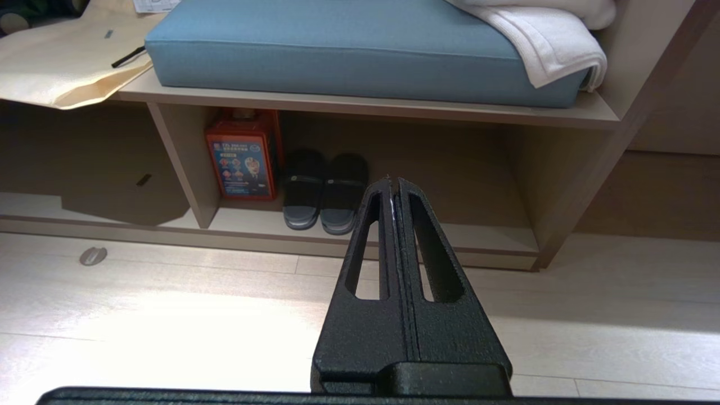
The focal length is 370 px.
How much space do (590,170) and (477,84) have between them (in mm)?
278

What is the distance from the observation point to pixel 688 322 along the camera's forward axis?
81.4 cm

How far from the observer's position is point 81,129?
1112 millimetres

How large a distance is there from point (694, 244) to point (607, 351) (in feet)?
1.52

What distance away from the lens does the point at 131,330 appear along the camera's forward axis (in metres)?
0.76

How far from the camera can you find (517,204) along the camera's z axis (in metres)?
0.95

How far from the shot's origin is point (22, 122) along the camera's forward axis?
1127 mm

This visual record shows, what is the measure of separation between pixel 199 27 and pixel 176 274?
1.814 ft

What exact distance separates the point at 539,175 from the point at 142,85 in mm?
849

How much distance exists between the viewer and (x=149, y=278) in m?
0.85

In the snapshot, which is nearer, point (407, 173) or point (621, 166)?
point (407, 173)

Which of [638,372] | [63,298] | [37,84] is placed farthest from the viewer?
[63,298]

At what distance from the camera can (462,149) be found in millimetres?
1093

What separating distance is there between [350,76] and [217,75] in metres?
0.22

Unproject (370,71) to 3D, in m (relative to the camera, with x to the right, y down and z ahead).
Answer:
(0.014, -0.216, 0.594)

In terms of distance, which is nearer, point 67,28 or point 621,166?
point 67,28

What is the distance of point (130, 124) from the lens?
1135mm

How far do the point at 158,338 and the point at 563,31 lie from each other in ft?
3.07

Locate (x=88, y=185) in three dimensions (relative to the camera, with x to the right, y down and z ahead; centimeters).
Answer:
(-72.1, -5.1, 95.4)

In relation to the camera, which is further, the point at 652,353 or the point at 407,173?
the point at 407,173

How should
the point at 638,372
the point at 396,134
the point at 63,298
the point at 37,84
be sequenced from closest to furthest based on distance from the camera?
the point at 37,84 → the point at 638,372 → the point at 63,298 → the point at 396,134

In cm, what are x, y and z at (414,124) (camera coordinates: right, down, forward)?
(16.7, -25.9, 117.7)

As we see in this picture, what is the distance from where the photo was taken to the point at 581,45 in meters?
0.56
